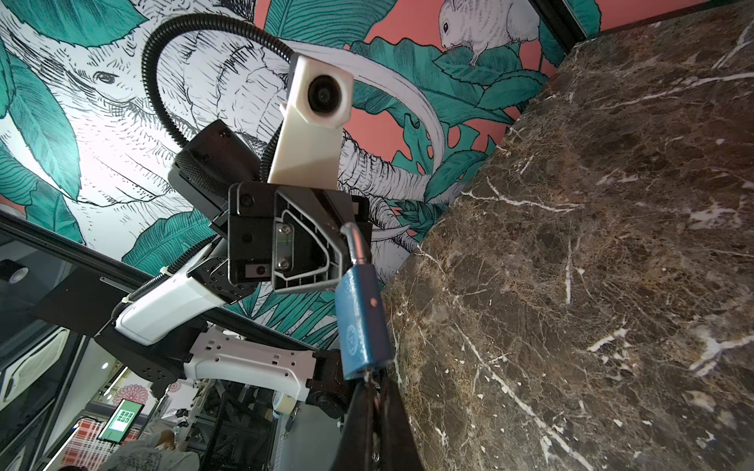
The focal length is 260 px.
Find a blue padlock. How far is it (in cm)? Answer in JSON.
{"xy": [367, 352], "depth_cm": 9.2}
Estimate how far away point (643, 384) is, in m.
0.235
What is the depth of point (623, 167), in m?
0.343
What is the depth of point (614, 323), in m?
0.272
